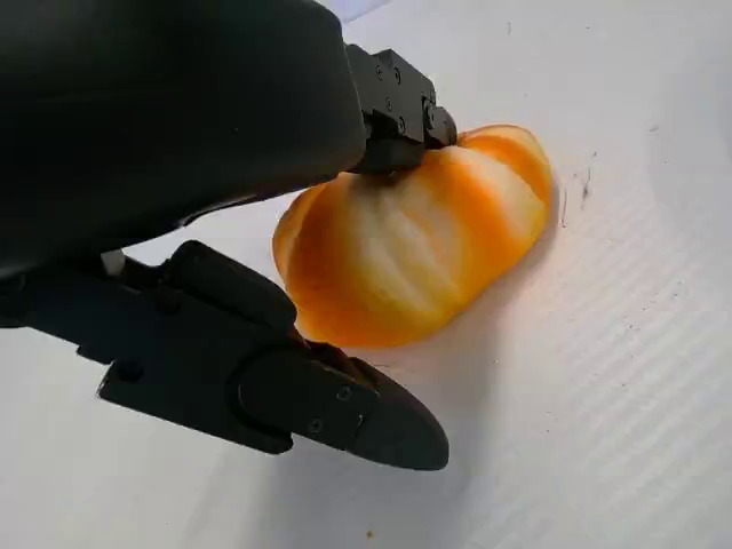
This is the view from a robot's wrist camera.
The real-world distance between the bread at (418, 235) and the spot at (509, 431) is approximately 63 millimetres.
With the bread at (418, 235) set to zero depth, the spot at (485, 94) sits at 110 millimetres.
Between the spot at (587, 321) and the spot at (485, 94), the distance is 163 millimetres.
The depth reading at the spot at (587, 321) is 135 millimetres.
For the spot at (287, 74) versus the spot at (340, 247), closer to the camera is the spot at (287, 74).
